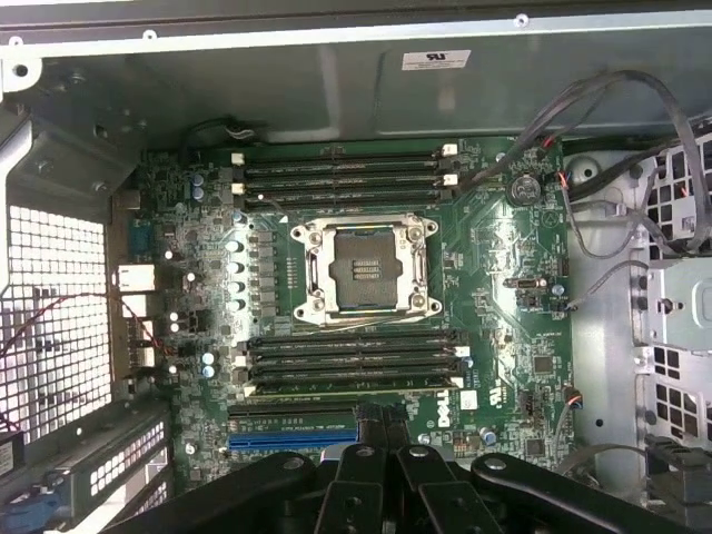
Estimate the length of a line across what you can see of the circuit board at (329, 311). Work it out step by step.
Actual size ≈ 29.0 cm
Opposite edges: (155, 322), (568, 297)
Apparent size = √((568 - 155)² + (322 - 297)²) = 414 px
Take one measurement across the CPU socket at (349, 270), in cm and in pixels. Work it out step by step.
Actual size ≈ 8.4 cm
Opposite edges: (306, 272), (426, 267)
Apparent size = √((426 - 306)² + (272 - 267)²) = 120 px
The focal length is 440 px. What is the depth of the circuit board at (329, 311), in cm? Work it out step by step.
Depth = focal length · actual size / apparent size = 440 · 29.0 / 414 = 30.8 cm
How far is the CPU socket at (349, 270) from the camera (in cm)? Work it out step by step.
Depth = focal length · actual size / apparent size = 440 · 8.4 / 120 = 30.8 cm
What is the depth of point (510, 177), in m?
0.311
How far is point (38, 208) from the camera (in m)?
0.217
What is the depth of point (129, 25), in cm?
16.2
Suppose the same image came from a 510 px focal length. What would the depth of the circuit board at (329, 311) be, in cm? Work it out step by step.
Depth = focal length · actual size / apparent size = 510 · 29.0 / 414 = 35.7 cm
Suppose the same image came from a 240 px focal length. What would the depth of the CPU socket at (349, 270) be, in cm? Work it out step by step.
Depth = focal length · actual size / apparent size = 240 · 8.4 / 120 = 16.8 cm
